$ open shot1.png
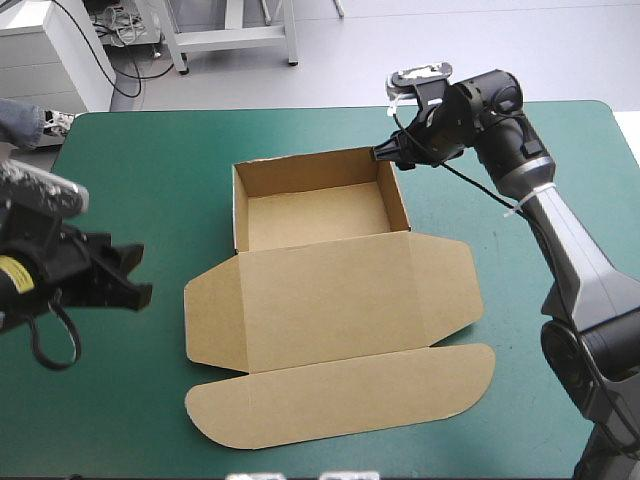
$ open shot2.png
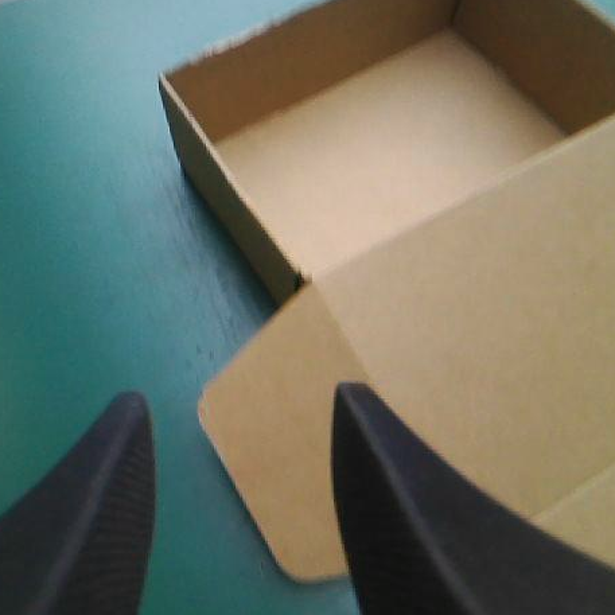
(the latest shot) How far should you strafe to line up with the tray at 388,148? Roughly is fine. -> right by 13 centimeters
